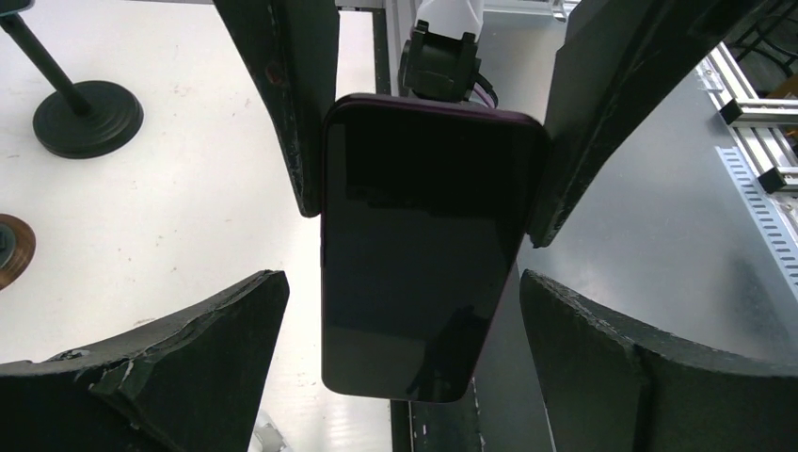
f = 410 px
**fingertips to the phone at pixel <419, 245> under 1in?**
Yes.

